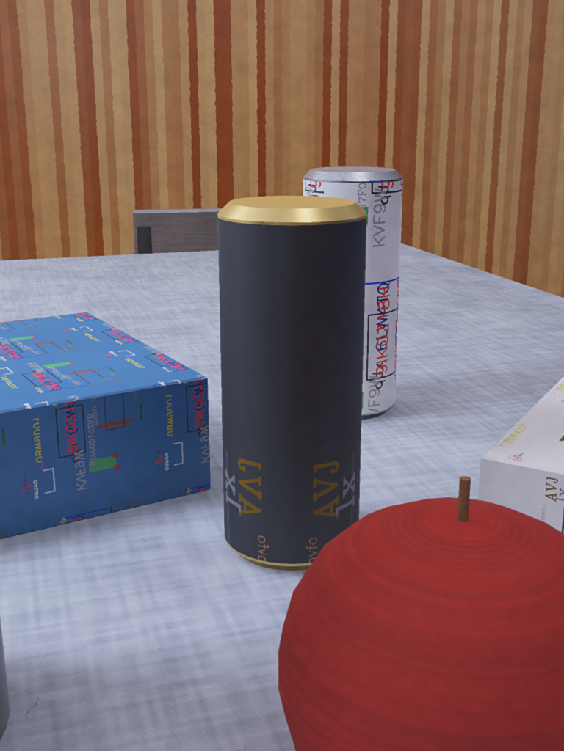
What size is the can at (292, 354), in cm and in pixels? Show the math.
Actual span ≈ 13.7 cm
Endpoints: (292, 196), (292, 570)
Span in the image = 570 − 196 = 374 px
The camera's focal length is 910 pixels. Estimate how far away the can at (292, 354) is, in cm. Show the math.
Depth = focal length × actual span / span in the image = 910 × 13.7 / 374 = 33.3 cm
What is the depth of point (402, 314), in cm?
75.4
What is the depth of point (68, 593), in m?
0.323
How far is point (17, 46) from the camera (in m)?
3.199
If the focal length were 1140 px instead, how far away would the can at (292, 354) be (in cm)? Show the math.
Depth = focal length × actual span / span in the image = 1140 × 13.7 / 374 = 41.8 cm
